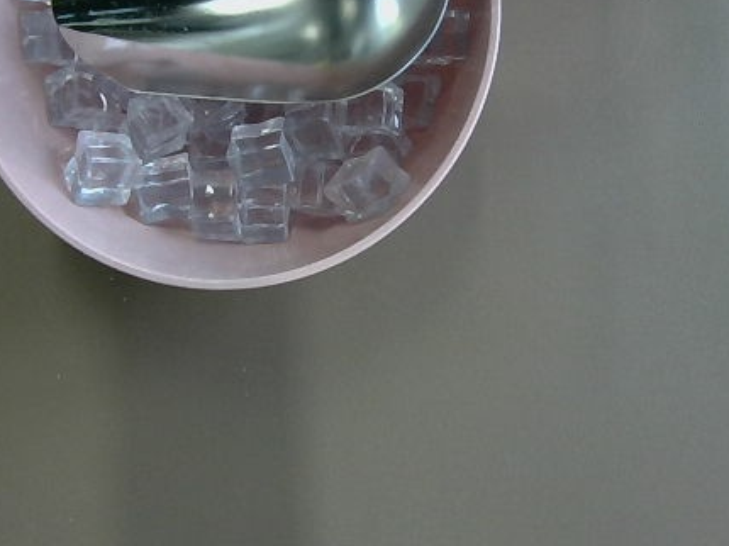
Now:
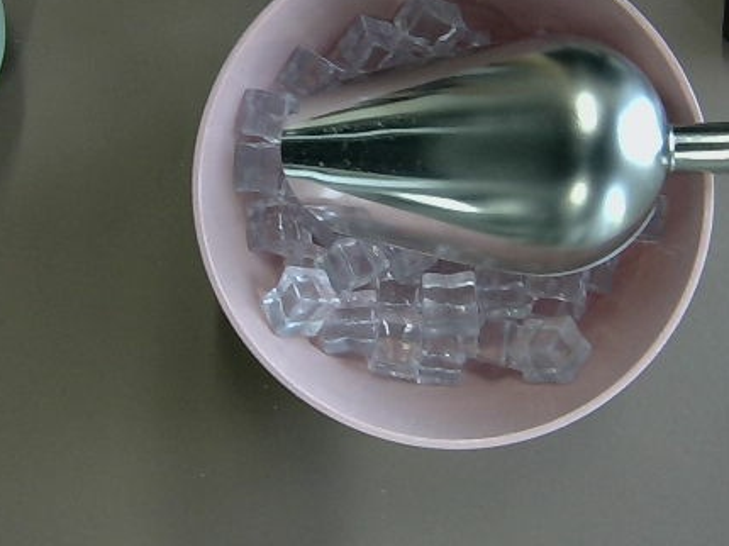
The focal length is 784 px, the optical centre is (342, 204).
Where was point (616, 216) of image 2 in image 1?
[390, 19]
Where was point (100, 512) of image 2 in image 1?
out of view
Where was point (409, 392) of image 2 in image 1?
[236, 251]
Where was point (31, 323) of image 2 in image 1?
out of view
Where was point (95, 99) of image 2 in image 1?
out of view
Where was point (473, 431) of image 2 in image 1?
[282, 271]
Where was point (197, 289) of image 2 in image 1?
hidden
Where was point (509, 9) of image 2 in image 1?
out of view
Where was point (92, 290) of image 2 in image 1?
out of view
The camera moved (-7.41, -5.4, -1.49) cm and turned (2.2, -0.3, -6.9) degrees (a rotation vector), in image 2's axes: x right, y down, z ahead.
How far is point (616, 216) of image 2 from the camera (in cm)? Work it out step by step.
Same point in image 1: (390, 19)
Lens distortion: small
Corrected for the turn = (390, 19) rotated by (-2.2, 0.3, 6.9) degrees = (414, 58)
Disparity in x = 414 - 616 = -202 px
Pixels from centre = 414 - 342 = 72 px
Depth = (focal length * move right - pixels from centre * move ahead) / disparity = (784 * (-7.41) - 72 * (-1.49)) / (-202) = (-5809.44 - (-107.28)) / (-202) = -5702.16 / (-202) = 28.2 cm
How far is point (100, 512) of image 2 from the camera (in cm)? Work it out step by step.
Same point in image 1: out of view, so can't triangulate
Estimated depth ~ 39.2 cm
